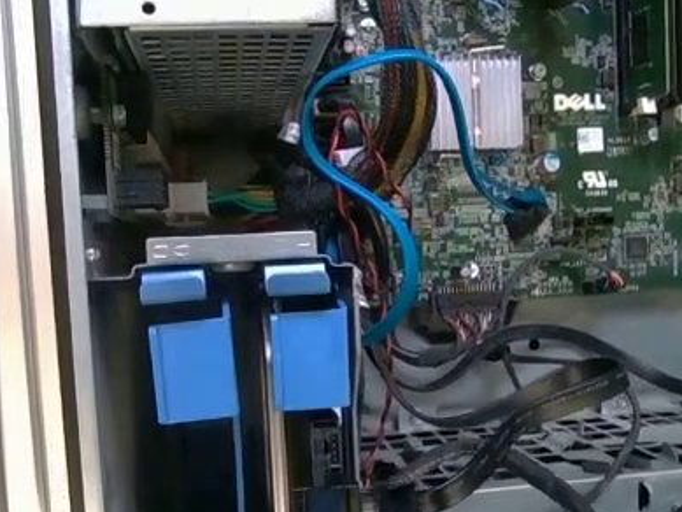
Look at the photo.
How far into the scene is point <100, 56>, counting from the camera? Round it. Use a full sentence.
Point <100, 56> sits 7 inches from the camera.
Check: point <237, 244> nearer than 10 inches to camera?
Yes
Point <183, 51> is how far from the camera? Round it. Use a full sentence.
In this image, the depth of point <183, 51> is roughly 7 inches.
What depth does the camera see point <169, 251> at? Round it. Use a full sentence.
The camera is separated from point <169, 251> by 7 inches.
